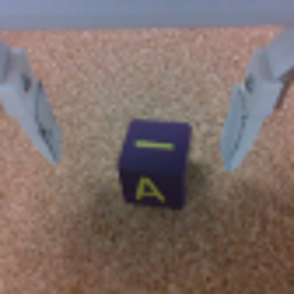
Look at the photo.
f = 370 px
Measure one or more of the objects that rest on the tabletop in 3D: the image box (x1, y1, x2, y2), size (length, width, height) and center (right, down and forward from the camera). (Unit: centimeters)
1. purple cube: [119, 119, 192, 210]; [3.4, 3.4, 3.6]; [0.6, 1.1, 20.4] cm

